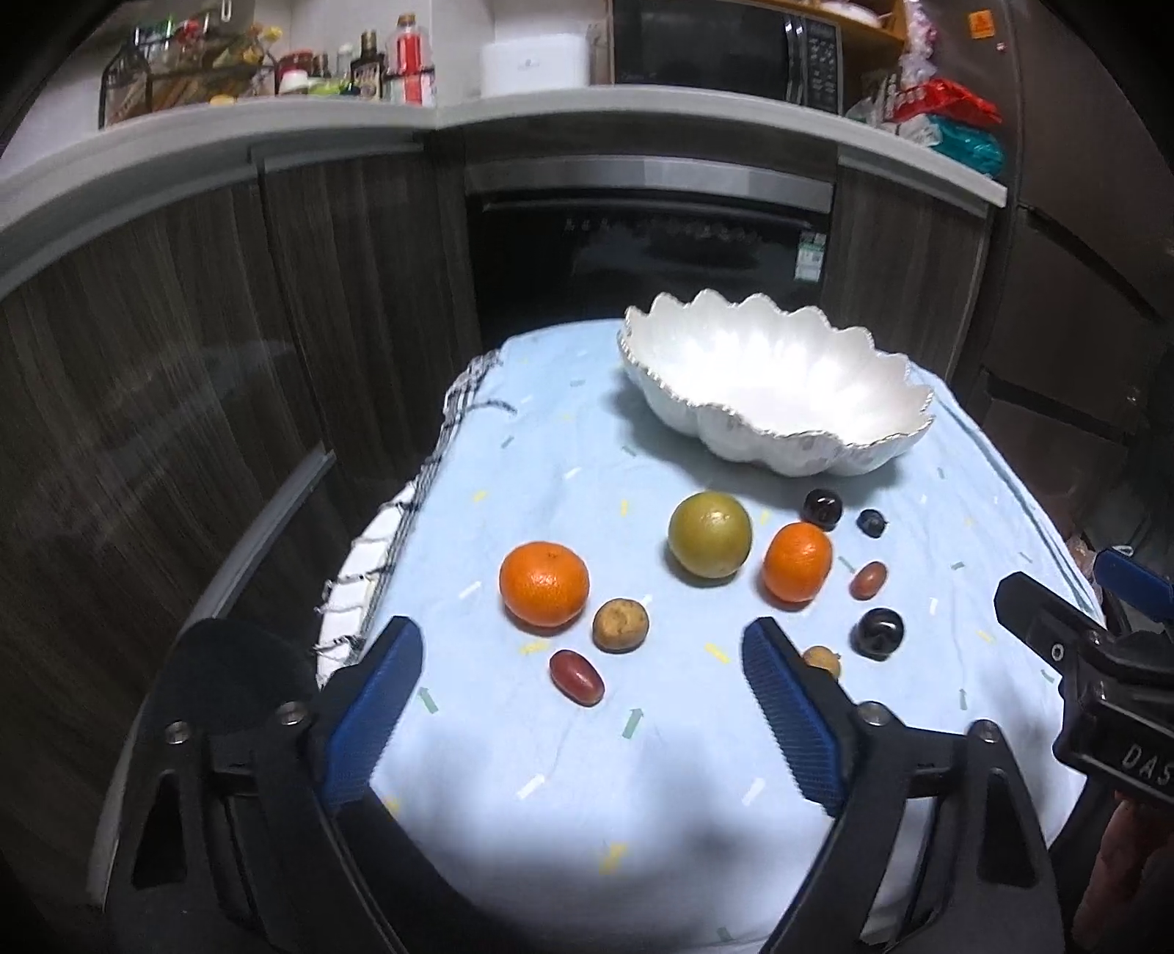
width of the tan round fruit at (711, 531) in scene: 0.05m
estimated width of the orange at (544, 581): 0.04m
true distance the red date at (572, 674) to the orange at (544, 581): 0.04m
the tan round fruit at (711, 531) camera depth: 0.22m
the red date at (572, 674) depth estimate: 0.19m
the orange at (544, 581) z distance from camera: 0.21m
